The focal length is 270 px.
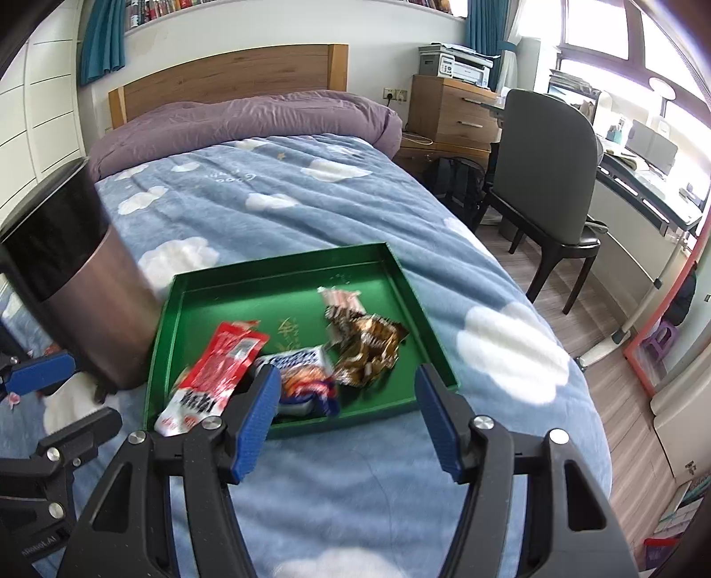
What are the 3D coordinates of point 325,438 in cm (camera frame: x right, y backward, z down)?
(-1.9, -21.8, 12.3)

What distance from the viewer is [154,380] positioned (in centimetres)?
21.9

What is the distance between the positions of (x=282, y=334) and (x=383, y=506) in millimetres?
204

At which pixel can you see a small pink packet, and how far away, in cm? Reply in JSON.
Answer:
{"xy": [339, 297], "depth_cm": 30.3}

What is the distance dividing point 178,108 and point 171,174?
0.862 m

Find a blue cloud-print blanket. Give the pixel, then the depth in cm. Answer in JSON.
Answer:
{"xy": [275, 196], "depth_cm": 52.4}

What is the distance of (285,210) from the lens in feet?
1.535

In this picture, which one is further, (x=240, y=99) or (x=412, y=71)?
(x=412, y=71)

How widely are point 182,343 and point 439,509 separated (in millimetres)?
318

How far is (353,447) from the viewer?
0.212 meters

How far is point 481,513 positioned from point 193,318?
0.349 m

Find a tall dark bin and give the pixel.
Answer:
[79,285]

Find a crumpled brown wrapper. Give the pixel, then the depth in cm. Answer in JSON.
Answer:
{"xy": [366, 347], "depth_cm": 24.2}

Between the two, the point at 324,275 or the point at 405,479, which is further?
the point at 324,275

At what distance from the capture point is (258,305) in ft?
1.069

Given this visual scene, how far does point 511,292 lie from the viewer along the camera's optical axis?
1.177 feet

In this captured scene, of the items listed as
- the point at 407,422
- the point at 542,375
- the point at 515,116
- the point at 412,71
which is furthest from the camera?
the point at 412,71

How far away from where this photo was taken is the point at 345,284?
0.352 metres

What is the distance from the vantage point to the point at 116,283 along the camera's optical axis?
19.1 cm

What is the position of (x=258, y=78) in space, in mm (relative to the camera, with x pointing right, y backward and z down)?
(-512, -1143, -1268)

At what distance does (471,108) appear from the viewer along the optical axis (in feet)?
3.955
